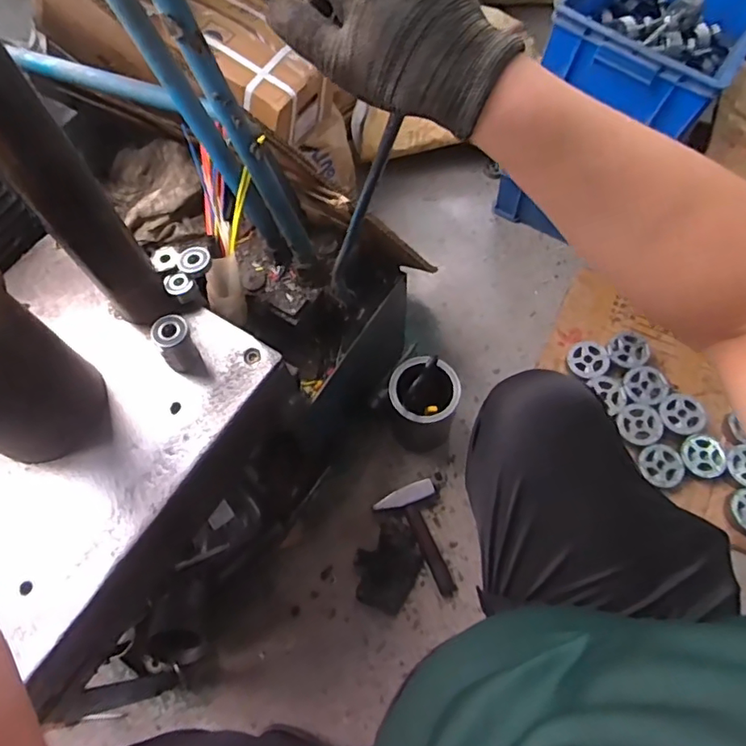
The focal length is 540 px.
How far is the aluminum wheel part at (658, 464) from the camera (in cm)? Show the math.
Endpoints: (638, 466), (684, 466)
True size ≈ 8.4 cm
Apparent size = 684 - 638 = 46 px
Distance = focal length · true size / apparent size = 540 · 8.4 / 46 = 98.6 cm
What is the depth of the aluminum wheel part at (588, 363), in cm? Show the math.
Endpoints: (566, 361), (611, 361)
True size ≈ 8.8 cm
Apparent size = 611 - 566 = 45 px
Distance = focal length · true size / apparent size = 540 · 8.8 / 45 = 105.6 cm
